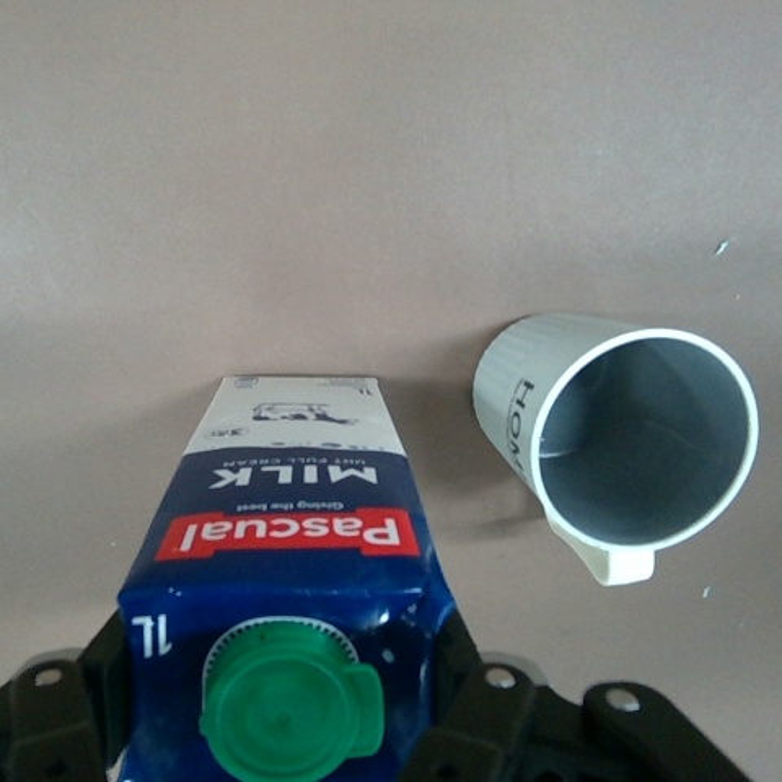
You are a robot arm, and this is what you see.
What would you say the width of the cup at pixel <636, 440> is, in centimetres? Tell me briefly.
The cup at pixel <636, 440> is approximately 7.9cm in width.
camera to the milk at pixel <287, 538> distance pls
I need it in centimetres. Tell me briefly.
From the lens, the milk at pixel <287, 538> is about 13.8cm away.
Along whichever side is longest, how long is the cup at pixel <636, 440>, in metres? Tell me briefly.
End to end, the cup at pixel <636, 440> spans about 0.111m.
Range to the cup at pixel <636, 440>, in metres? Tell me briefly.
From the viewpoint of this photo, the cup at pixel <636, 440> is 0.289m away.
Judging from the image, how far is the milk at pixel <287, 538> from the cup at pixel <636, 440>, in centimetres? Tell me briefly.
Straight-line distance, the milk at pixel <287, 538> to the cup at pixel <636, 440>: 21.2cm.
